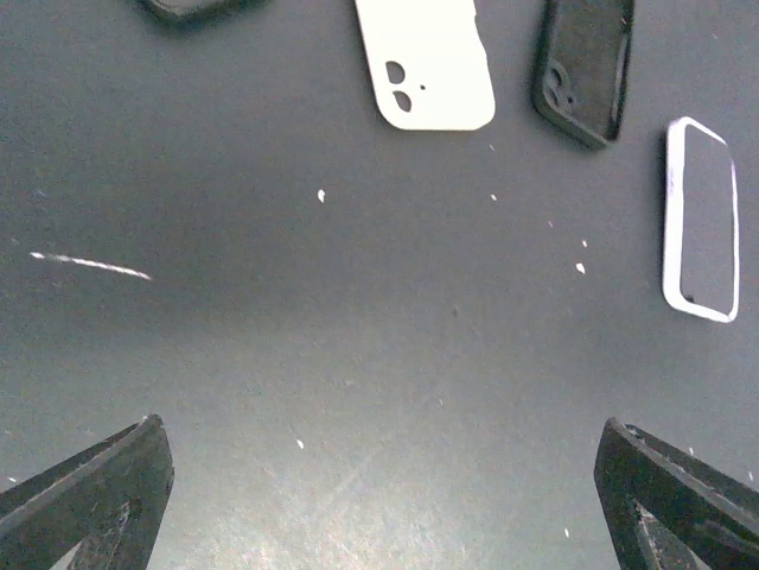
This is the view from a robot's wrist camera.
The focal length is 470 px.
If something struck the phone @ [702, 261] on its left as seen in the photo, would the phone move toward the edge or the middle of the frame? the edge
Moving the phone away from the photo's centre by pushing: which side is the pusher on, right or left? left
